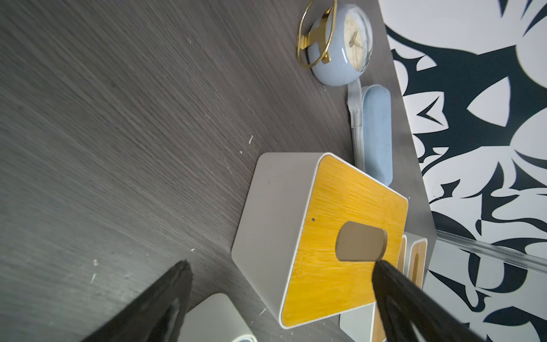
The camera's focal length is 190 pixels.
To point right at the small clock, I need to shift 7 centimeters right and 10 centimeters up.
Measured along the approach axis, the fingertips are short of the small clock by 19 centimeters.
